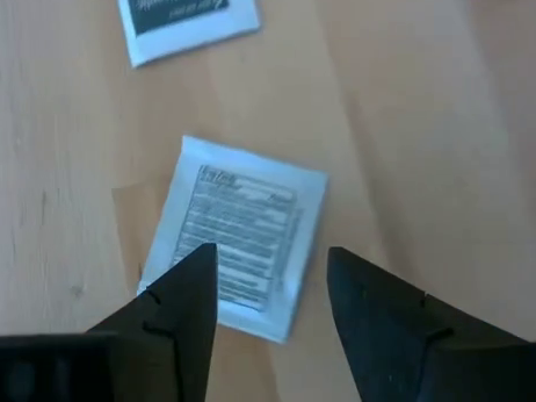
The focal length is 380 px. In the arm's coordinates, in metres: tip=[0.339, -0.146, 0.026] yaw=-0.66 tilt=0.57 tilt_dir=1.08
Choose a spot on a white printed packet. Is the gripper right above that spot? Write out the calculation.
White printed packet: at (245, 199)
Going straight down, the gripper lands at: (277, 263)
Offset right in the image ≈ -0.011 m
Offset up in the image ≈ 0.022 m
Image right, in the arm's axes = (cos(yaw), sin(yaw)) = (cos(-0.66), sin(-0.66)) = (0.790, -0.613)
Image up, in the arm's axes = (-sin(yaw), cos(yaw)) = (0.613, 0.790)
Move = offset right * image right + offset up * image up = -0.011 * (0.790, -0.613) + 0.022 * (0.613, 0.790) = (0.005, 0.024) m
Target = tip + move = (0.339, -0.146) + (0.005, 0.024) = (0.344, -0.122) m
Distance to move = sqrt(0.005^2 + 0.024^2) = 0.025 m
Lined up (within 0.02 m)? 0.025 >= 0.02, so no
